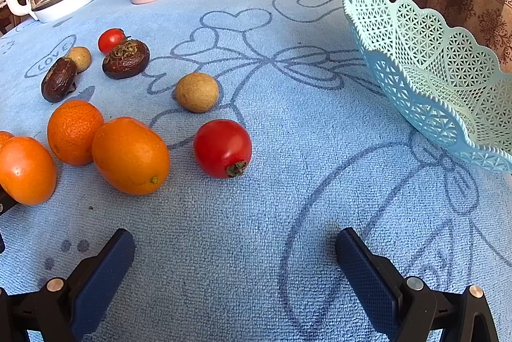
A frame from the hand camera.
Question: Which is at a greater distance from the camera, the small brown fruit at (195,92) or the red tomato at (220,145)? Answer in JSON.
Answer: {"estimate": "small brown fruit"}

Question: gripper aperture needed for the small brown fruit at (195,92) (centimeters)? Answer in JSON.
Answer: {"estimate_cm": 2.7}

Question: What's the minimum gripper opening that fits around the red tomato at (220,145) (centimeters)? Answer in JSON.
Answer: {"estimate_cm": 2.8}

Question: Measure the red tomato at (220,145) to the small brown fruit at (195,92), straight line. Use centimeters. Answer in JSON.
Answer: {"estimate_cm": 4.6}

